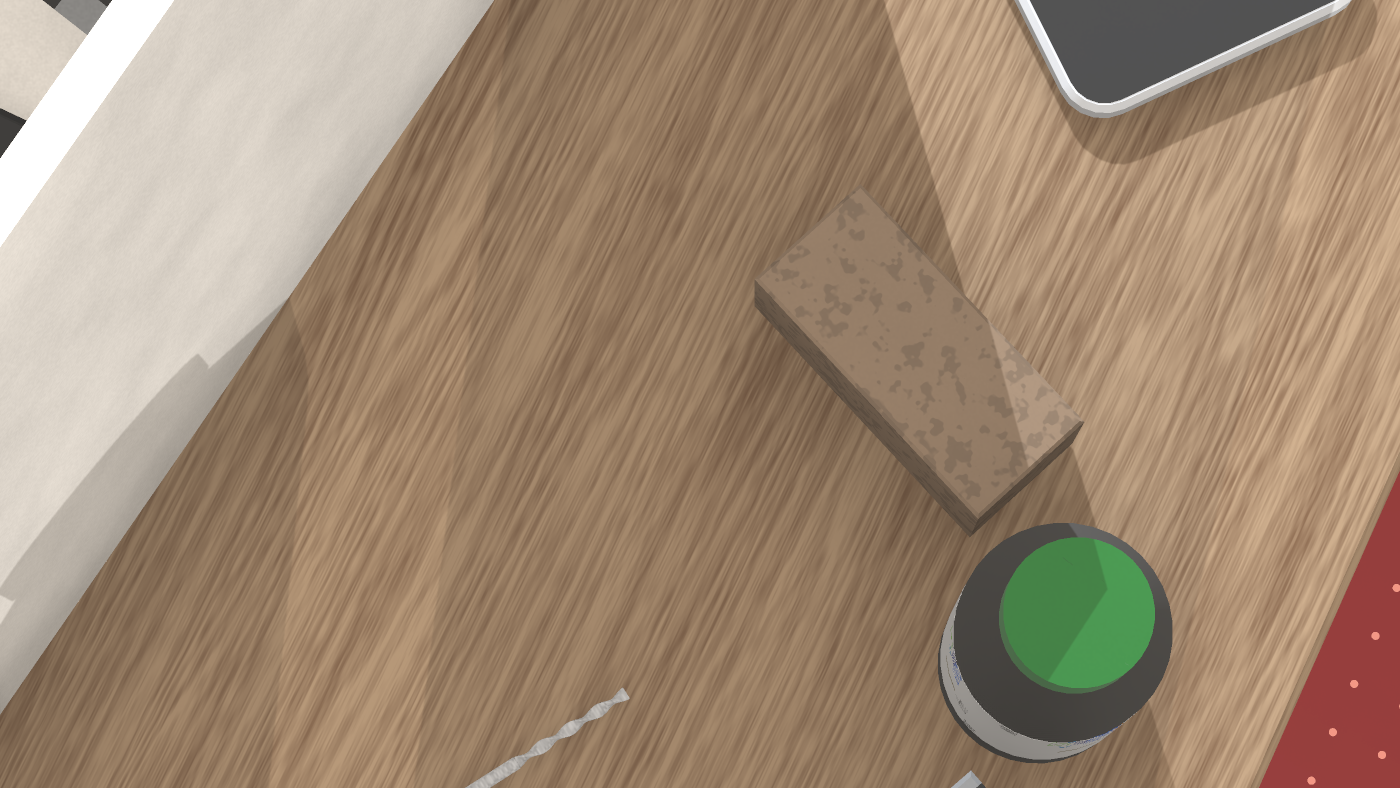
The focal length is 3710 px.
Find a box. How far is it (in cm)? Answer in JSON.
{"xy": [915, 360], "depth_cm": 82.5}
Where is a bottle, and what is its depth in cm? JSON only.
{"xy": [1054, 642], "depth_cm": 73.3}
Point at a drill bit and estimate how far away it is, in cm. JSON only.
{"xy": [547, 743], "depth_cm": 84.5}
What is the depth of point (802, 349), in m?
0.850
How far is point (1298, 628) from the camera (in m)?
0.849
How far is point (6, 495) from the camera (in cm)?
74.3
